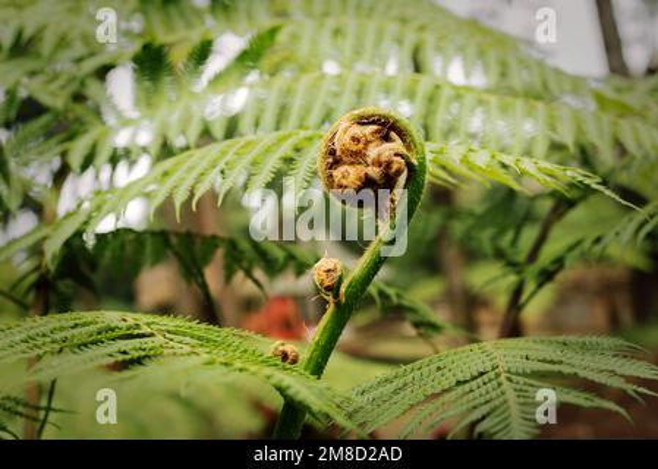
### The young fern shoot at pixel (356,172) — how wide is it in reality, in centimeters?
4.7 cm

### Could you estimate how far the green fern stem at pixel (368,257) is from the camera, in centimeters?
49.7 cm

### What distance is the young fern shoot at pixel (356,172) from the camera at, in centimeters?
50.2 cm

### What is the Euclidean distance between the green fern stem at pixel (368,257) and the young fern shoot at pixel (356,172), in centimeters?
4.4 cm

